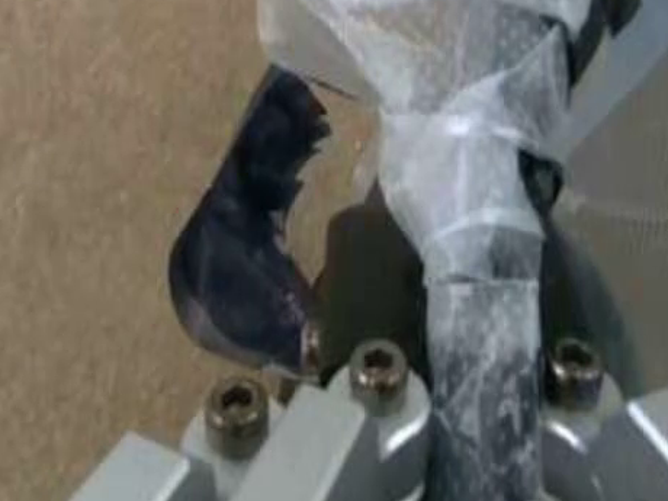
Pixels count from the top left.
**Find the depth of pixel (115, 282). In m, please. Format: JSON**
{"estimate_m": 0.405}

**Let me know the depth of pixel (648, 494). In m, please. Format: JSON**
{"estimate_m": 0.084}

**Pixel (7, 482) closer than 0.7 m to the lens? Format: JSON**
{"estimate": true}

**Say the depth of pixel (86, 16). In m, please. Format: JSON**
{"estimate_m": 0.438}

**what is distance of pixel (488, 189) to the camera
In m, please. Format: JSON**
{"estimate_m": 0.108}

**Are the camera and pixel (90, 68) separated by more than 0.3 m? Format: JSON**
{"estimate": true}

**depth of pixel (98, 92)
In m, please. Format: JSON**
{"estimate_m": 0.428}

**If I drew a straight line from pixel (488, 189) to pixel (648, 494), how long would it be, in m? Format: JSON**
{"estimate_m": 0.040}

